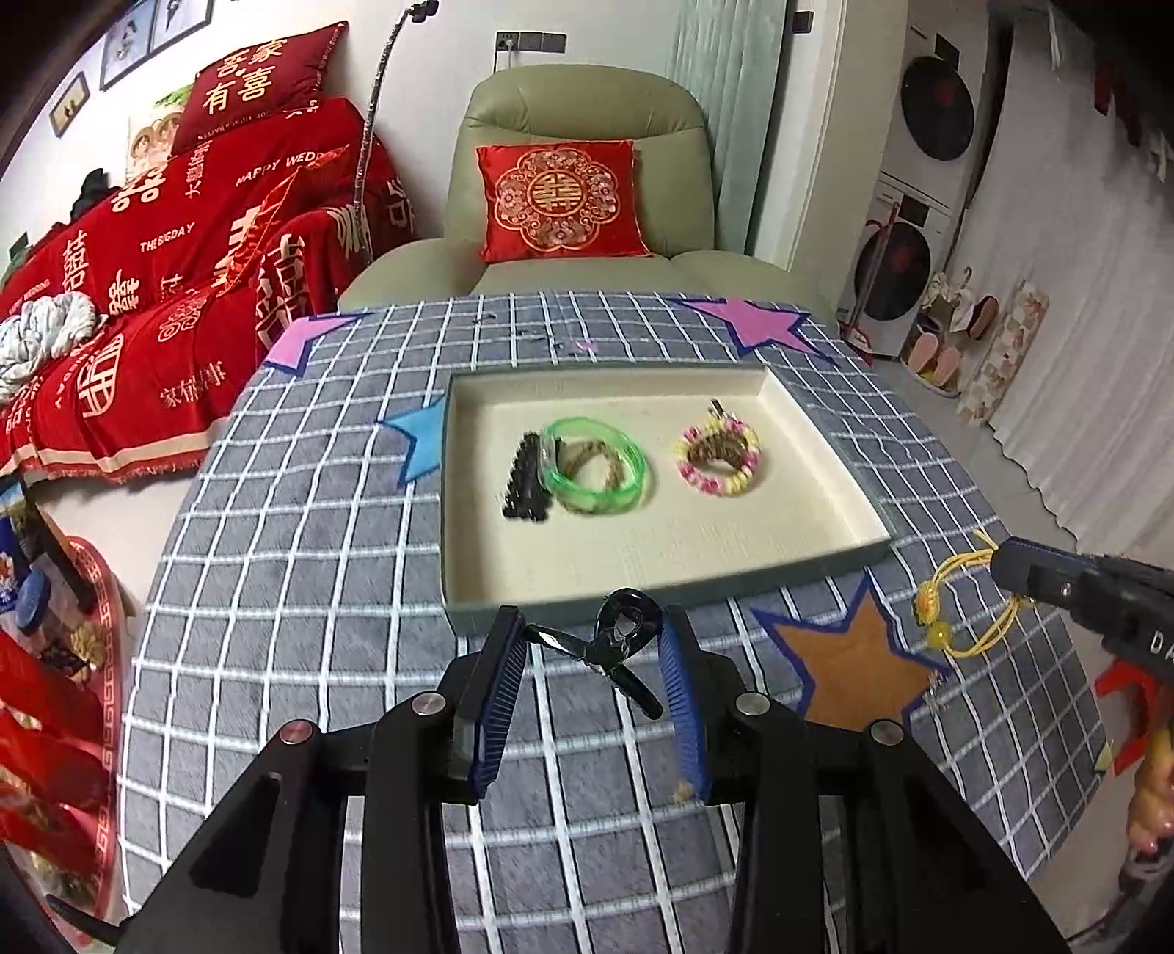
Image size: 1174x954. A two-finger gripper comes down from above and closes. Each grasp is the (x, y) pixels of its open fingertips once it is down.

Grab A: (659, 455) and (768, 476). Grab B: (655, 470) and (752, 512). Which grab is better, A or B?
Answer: A

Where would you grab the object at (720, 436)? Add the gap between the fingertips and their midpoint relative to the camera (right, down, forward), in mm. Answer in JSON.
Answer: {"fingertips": [[660, 443], [763, 482]], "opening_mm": 85, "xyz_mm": [90, -30, 333]}

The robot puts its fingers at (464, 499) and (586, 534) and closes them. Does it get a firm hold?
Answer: No

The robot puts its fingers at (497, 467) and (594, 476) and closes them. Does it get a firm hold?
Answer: Yes

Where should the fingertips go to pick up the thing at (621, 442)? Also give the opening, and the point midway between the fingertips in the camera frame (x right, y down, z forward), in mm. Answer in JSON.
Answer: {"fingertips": [[483, 462], [598, 485]], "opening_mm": 82, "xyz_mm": [-36, -19, 306]}

